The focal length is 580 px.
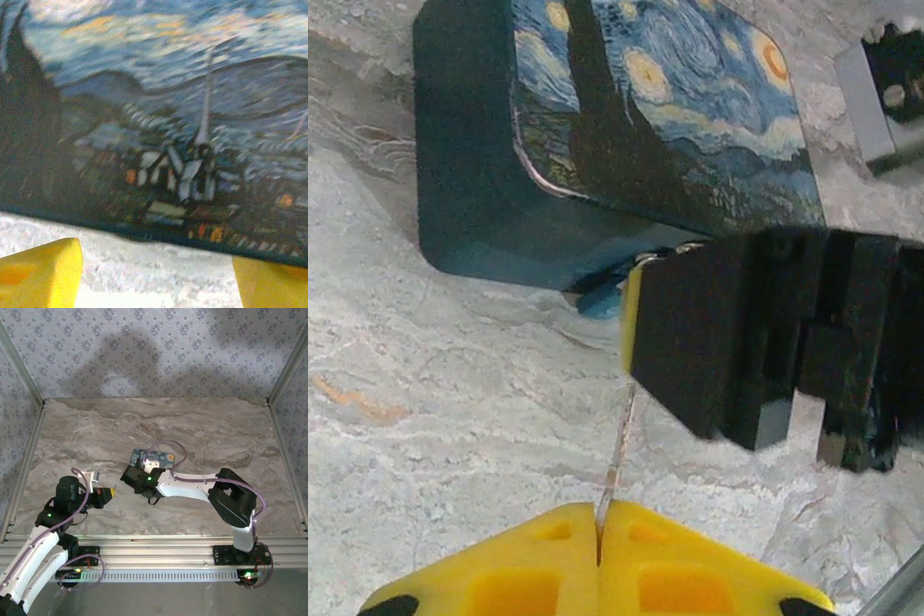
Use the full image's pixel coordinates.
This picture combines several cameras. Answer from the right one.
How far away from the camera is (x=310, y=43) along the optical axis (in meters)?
0.212

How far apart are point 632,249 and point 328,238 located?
10.7 centimetres

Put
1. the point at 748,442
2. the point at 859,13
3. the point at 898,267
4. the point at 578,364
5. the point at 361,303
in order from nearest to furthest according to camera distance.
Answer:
the point at 898,267, the point at 748,442, the point at 361,303, the point at 578,364, the point at 859,13

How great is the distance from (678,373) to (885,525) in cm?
28.9

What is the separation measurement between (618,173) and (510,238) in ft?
0.136

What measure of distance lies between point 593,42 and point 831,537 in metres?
0.293

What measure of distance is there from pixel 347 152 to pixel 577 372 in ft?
0.408

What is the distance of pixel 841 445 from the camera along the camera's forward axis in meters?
0.148

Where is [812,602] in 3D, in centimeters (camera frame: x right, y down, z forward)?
(2.1, 3.2, 6.2)

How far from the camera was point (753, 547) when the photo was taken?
28.8cm

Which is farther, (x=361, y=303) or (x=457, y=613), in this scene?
(x=361, y=303)

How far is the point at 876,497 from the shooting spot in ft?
1.250

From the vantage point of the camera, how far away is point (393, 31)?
0.240 m

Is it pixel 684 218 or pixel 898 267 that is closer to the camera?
pixel 898 267

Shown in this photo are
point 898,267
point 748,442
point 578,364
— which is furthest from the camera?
point 578,364

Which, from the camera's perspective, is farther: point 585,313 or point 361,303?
point 585,313

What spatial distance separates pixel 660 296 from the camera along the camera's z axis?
0.174 meters

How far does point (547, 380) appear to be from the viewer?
23.6 cm

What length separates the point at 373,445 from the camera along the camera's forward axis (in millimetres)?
182

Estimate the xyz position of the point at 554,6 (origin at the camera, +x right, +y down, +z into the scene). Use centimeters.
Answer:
(-2.0, -10.0, 19.3)

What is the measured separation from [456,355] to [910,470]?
0.364m

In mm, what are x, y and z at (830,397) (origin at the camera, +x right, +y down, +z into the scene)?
(53, 22, 146)

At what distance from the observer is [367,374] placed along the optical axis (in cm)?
18.8
